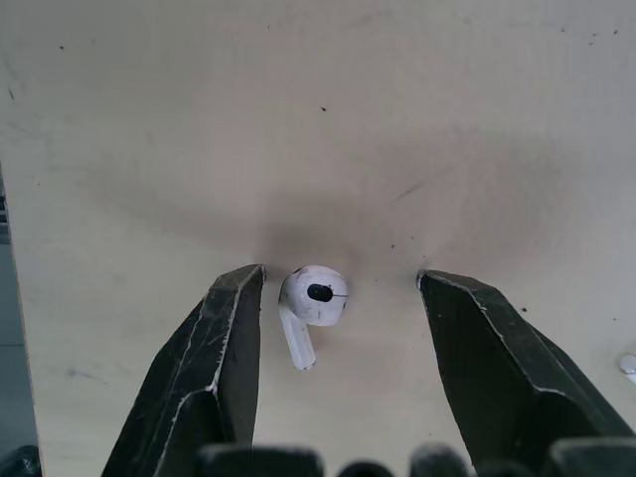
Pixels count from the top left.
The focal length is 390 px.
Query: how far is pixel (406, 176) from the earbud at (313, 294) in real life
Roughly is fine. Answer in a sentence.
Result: A straight line from the earbud at (313, 294) to pixel (406, 176) would be 4 centimetres long.
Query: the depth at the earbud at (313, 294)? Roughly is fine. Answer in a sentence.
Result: Measured from the camera, the earbud at (313, 294) is 10 centimetres away.
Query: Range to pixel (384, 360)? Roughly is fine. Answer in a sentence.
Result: Along the camera's viewing axis, pixel (384, 360) is 11 centimetres out.
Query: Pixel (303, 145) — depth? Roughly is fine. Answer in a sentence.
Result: The range from the camera to pixel (303, 145) is 9 centimetres.
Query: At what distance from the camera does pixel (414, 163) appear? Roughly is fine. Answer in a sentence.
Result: The image puts pixel (414, 163) at a depth of 9 centimetres.
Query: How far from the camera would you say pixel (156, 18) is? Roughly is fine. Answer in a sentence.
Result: The depth at pixel (156, 18) is 8 centimetres.
